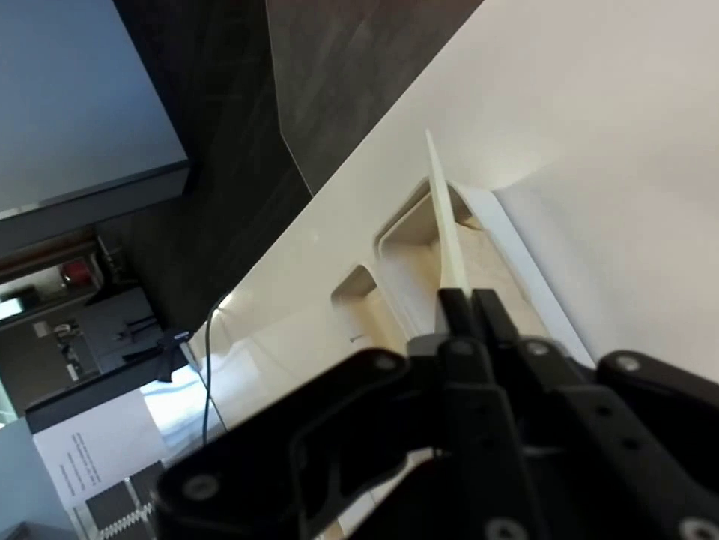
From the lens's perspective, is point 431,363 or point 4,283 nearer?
point 431,363

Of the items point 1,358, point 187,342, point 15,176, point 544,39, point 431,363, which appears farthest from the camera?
point 1,358

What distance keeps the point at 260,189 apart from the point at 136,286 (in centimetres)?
507.9

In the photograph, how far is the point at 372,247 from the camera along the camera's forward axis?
48.6 cm

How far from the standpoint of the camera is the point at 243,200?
3.343m

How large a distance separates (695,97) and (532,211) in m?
0.125

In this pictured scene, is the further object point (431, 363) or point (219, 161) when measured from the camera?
point (219, 161)

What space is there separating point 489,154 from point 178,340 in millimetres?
1457

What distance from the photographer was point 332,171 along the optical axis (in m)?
2.343

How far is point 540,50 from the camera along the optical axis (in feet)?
1.060

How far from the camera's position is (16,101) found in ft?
10.649

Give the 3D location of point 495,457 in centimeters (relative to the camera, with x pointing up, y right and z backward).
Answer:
(-2.9, 2.1, -8.4)

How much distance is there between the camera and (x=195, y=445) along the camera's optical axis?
163.9cm

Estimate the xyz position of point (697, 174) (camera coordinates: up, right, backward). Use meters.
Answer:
(0.048, 0.170, -0.275)

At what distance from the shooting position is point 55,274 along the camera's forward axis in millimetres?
7106

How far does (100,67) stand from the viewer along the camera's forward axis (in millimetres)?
3476

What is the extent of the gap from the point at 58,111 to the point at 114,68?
0.446 m
